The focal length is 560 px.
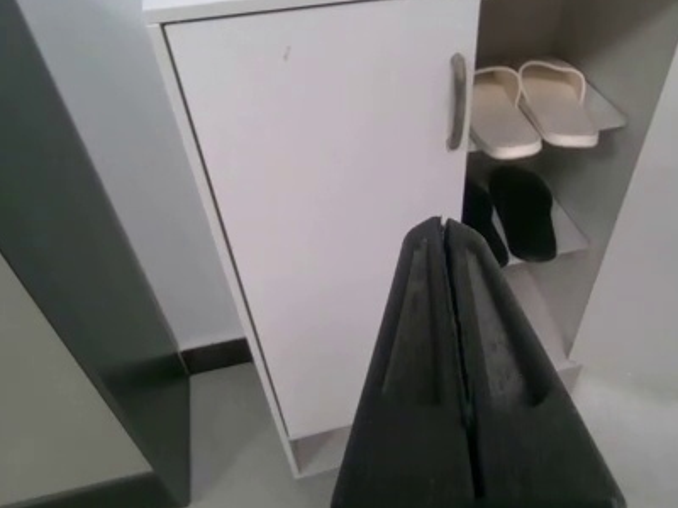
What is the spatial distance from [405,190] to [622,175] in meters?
0.339

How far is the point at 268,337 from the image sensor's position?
0.731 meters

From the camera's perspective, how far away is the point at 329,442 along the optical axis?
1.051 metres

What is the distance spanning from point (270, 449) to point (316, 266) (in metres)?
0.540

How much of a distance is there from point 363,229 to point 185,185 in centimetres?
38.8

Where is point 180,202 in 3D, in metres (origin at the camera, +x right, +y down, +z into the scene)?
(-0.253, -0.083, 0.929)

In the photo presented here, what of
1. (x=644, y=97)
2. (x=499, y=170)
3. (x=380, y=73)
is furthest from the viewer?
(x=499, y=170)

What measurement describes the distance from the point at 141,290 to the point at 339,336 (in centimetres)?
41.0

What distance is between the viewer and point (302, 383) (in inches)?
31.93

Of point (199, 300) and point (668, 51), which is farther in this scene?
point (199, 300)

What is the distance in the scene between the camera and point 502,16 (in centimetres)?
81.1

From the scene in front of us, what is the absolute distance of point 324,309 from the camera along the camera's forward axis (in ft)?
2.332

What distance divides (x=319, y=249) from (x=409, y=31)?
26.0cm

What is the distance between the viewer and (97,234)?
824 millimetres

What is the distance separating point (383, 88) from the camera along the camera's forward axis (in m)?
0.522

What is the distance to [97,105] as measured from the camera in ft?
2.637

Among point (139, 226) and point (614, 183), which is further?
point (139, 226)

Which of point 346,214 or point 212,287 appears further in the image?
point 212,287

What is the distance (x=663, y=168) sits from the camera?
677 mm

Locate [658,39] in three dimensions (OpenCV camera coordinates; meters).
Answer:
(0.376, -0.254, 0.619)

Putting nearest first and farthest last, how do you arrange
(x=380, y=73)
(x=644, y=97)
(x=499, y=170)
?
1. (x=380, y=73)
2. (x=644, y=97)
3. (x=499, y=170)

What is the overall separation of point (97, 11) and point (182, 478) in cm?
74.8

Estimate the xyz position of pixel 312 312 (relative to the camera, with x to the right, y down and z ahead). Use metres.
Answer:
(-0.032, 0.075, 0.712)
